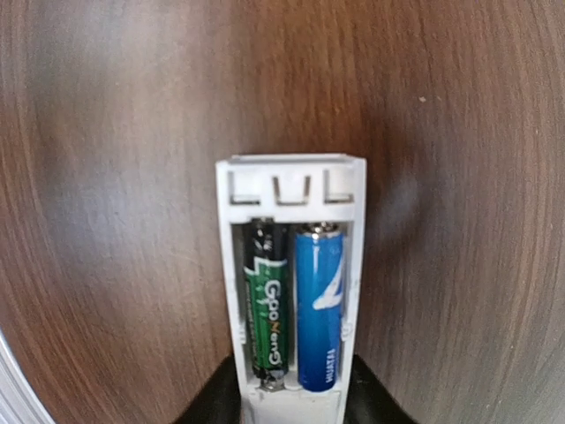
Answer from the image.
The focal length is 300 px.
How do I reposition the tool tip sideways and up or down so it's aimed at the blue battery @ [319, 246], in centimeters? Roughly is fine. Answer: Just 0 centimetres right and 6 centimetres up.
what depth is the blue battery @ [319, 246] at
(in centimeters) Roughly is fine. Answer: The depth is 6 centimetres.
